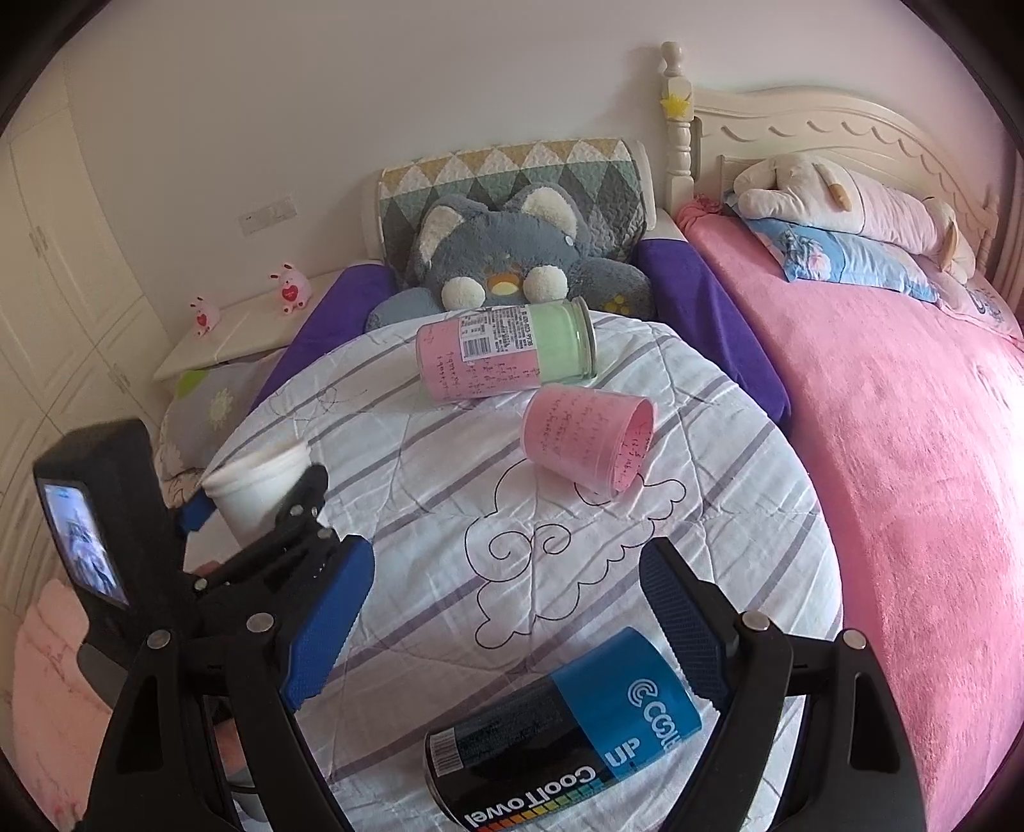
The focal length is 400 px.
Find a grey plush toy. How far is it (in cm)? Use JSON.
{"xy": [524, 252], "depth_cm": 77.9}
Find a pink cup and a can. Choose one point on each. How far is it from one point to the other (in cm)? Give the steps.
Pink cup: at (592, 437), depth: about 22.2 cm
Can: at (492, 351), depth: about 28.3 cm
Difference across the image: about 8.6 cm
Depth difference = 28.3 - 22.2 = 6.1 cm
Total distance = sqrt(difference across the image^2 + depth difference^2) = sqrt(8.6^2 + 6.1^2) = 10.5 cm
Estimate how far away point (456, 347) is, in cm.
28.5
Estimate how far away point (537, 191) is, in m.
0.76
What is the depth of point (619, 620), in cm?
19.8
